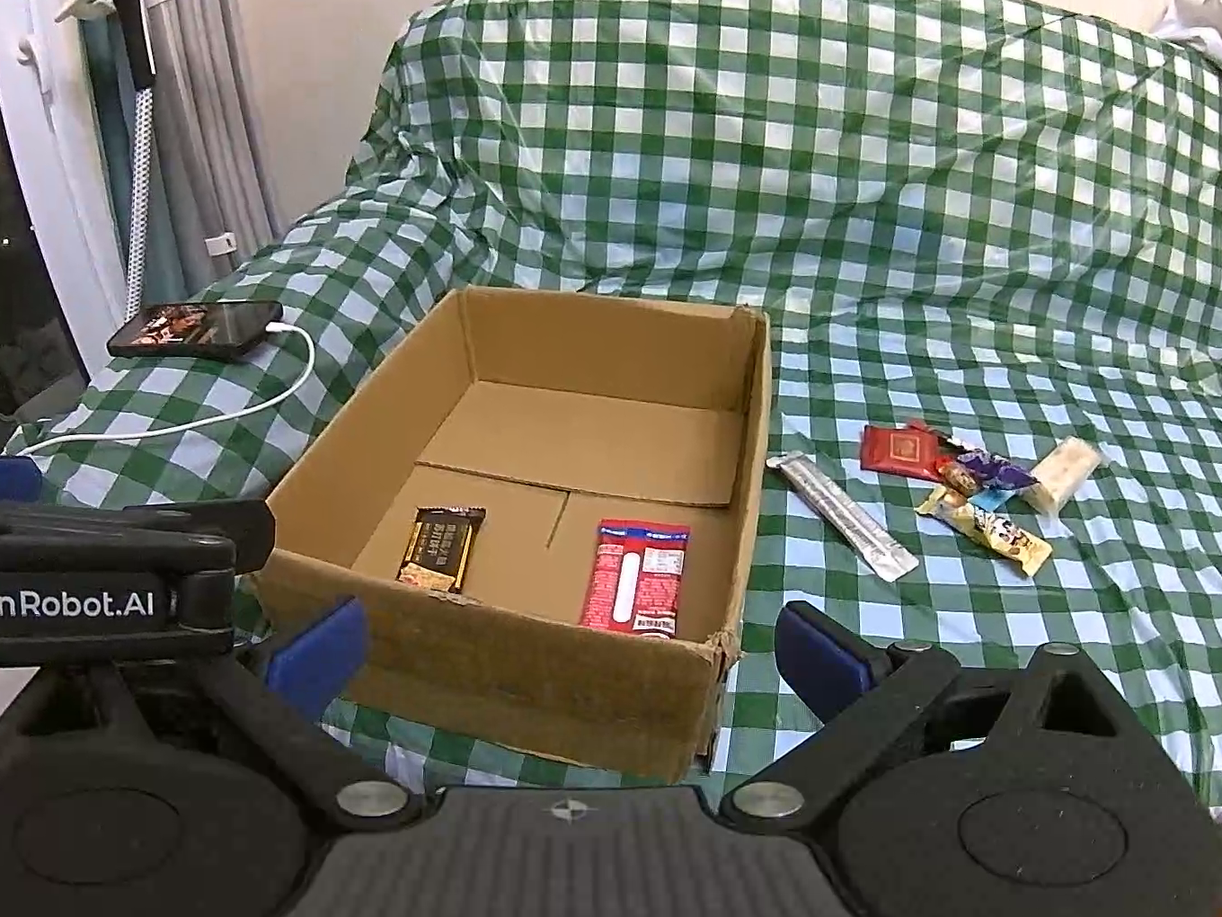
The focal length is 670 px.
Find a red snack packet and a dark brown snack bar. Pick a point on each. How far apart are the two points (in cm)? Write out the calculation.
Red snack packet: at (634, 580), depth: about 43.7 cm
Dark brown snack bar: at (440, 543), depth: about 46.3 cm
Gap in the image plane: about 13.5 cm
Depth gap = 46.3 - 43.7 = 2.6 cm
Straight-line distance = sqrt(gap in the image plane^2 + depth gap^2) = sqrt(13.5^2 + 2.6^2) = 13.7 cm
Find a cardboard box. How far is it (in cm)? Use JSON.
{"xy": [560, 413], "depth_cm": 61.2}
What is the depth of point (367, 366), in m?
0.61
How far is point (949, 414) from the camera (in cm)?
60.7
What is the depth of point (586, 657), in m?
0.31
